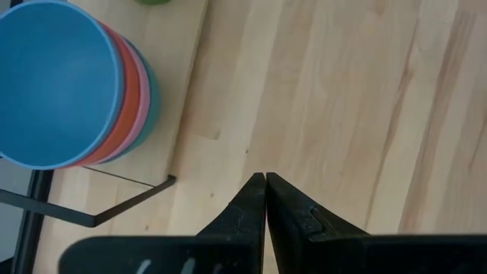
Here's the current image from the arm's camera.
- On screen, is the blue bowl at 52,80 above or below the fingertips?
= above
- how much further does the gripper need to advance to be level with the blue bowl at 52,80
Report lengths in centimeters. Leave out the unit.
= 17.5
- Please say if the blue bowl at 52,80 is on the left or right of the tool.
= left
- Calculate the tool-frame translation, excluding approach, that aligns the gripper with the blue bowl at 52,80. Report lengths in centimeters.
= 22.1 to the left, then 2.5 up
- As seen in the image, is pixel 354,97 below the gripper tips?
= no
